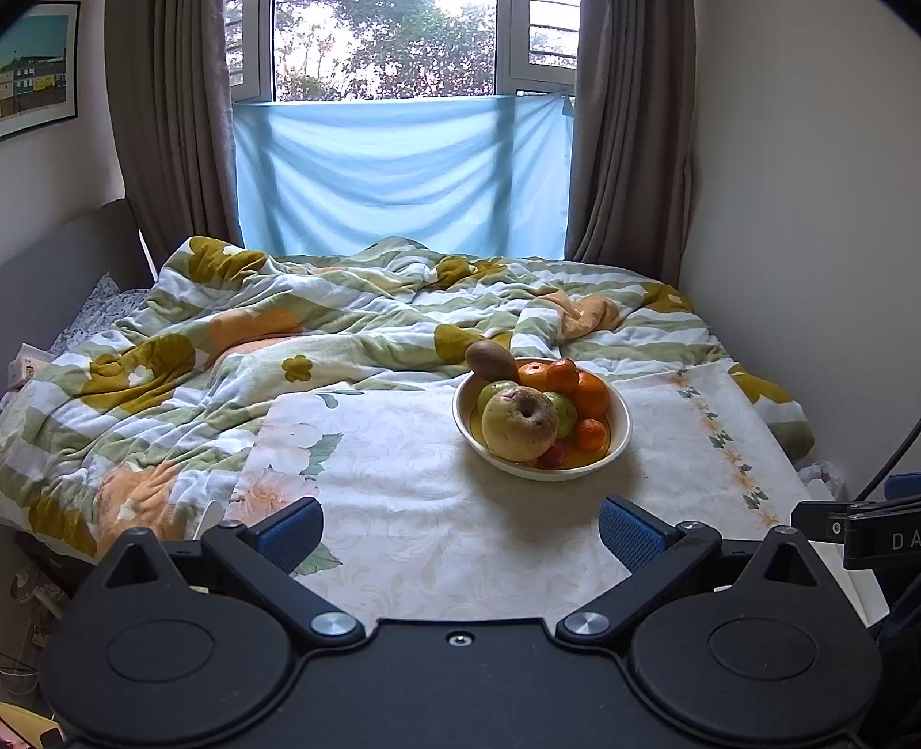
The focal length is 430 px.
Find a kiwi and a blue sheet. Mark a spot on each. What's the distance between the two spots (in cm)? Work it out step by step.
Kiwi: pixel (490, 362), depth: about 47.5 cm
Blue sheet: pixel (471, 175), depth: about 146.4 cm
Difference across the image: about 81.2 cm
Depth difference = 146.4 - 47.5 = 98.9 cm
Straight-line distance = sqrt(difference across the image^2 + depth difference^2) = sqrt(81.2^2 + 98.9^2) = 128.0 cm
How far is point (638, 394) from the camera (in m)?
0.54
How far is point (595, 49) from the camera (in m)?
1.02
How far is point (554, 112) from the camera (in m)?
1.31
